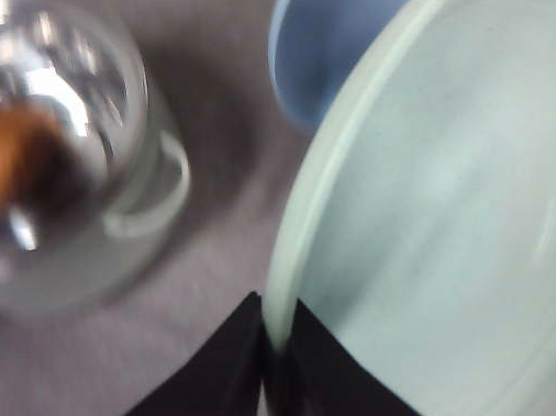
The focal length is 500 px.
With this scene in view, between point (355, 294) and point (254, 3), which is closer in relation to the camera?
point (355, 294)

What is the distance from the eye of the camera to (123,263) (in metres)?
0.365

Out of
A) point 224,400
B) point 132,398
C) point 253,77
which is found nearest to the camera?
point 224,400

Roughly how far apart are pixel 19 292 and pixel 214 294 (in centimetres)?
14.9

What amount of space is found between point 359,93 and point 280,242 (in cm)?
3.2

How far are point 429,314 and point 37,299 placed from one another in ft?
0.879

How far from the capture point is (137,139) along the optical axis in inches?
12.44

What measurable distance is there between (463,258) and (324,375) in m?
0.108

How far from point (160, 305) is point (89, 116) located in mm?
175

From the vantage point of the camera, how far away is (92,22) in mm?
359

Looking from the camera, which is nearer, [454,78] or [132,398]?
[454,78]

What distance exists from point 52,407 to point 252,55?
1.185 feet

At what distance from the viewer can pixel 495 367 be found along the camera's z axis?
0.197 m

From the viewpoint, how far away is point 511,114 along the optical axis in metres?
0.161

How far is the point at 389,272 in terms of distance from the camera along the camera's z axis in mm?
156

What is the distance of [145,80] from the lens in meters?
0.332

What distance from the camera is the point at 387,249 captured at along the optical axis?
0.152 m

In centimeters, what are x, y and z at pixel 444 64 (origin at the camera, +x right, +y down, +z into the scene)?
(4.5, -3.9, 13.4)

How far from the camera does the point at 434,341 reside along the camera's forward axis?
0.583 ft

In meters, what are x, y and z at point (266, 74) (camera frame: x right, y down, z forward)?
(-0.012, -0.135, 0.495)

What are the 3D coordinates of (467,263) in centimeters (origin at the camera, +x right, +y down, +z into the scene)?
(6.7, 2.0, 17.9)

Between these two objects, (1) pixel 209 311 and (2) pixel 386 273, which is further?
(1) pixel 209 311

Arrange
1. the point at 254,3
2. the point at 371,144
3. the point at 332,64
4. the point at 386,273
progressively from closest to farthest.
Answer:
1. the point at 371,144
2. the point at 386,273
3. the point at 332,64
4. the point at 254,3
